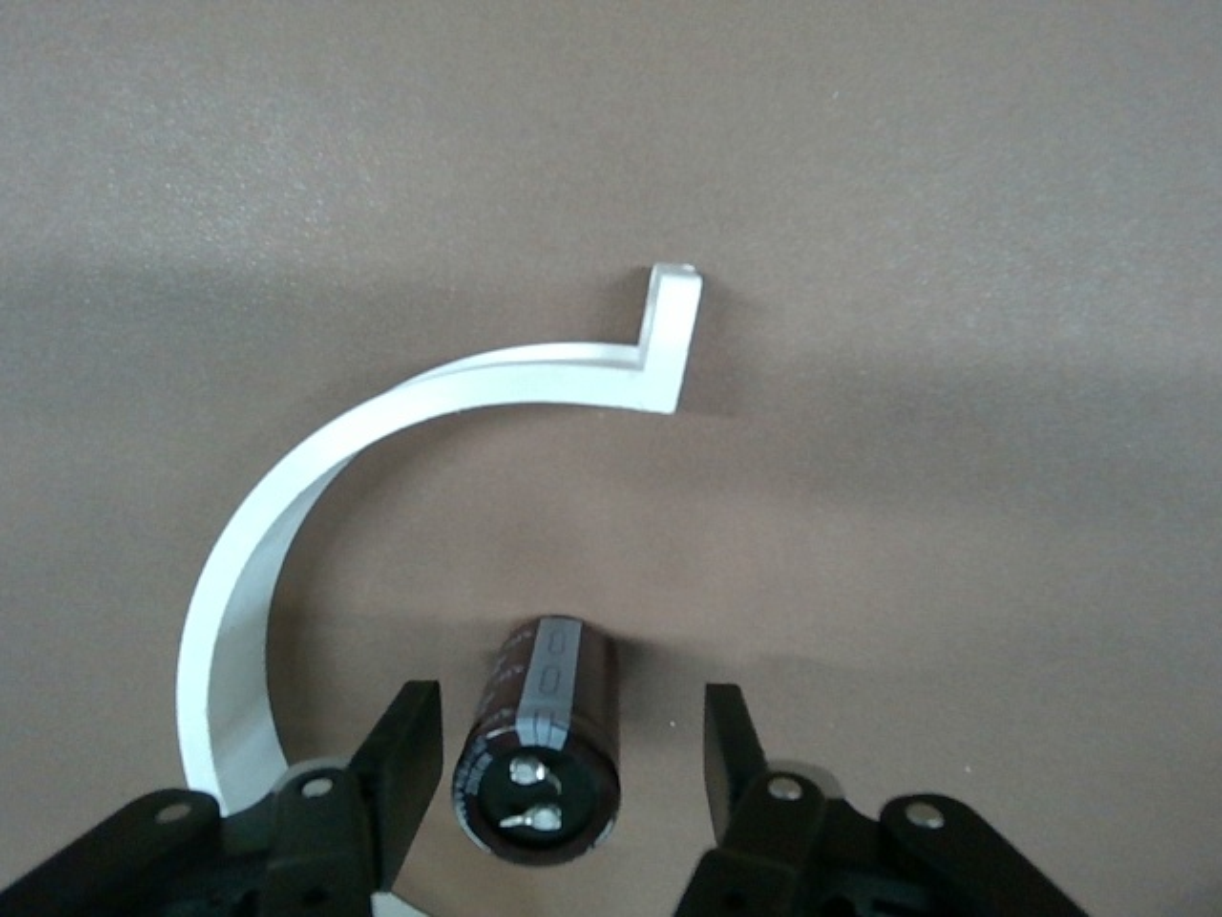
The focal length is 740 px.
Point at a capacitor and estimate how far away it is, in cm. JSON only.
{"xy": [537, 774], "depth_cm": 12.6}
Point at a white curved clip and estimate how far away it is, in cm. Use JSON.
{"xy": [231, 749], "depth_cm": 15.6}
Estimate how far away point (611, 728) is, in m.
0.14
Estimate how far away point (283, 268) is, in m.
0.15
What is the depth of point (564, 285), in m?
0.15
